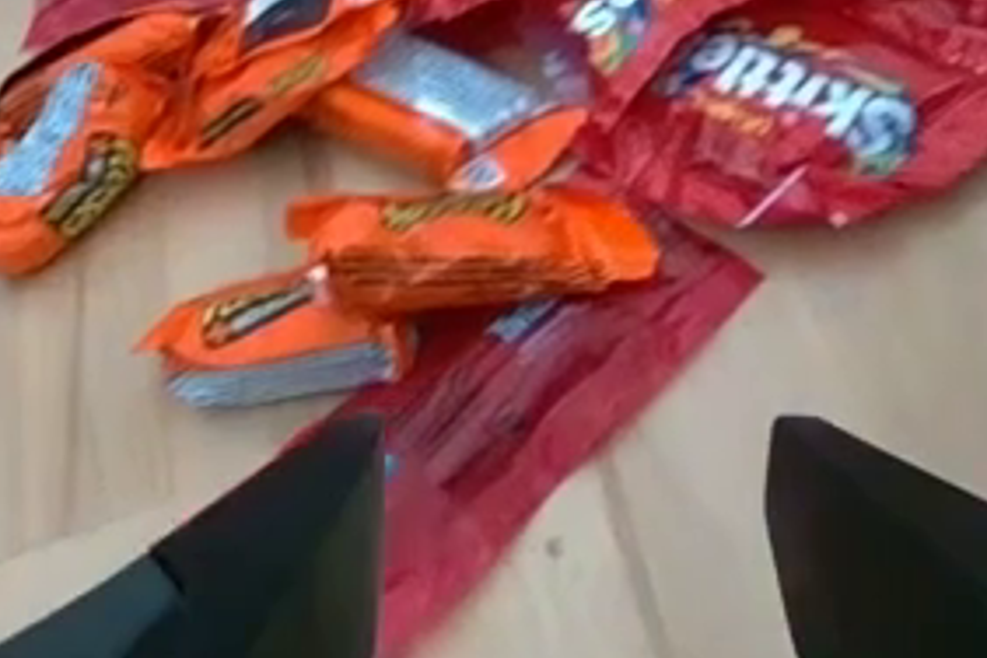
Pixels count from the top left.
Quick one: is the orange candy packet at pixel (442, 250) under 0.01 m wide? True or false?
false

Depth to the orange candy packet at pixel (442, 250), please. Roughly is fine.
23 cm

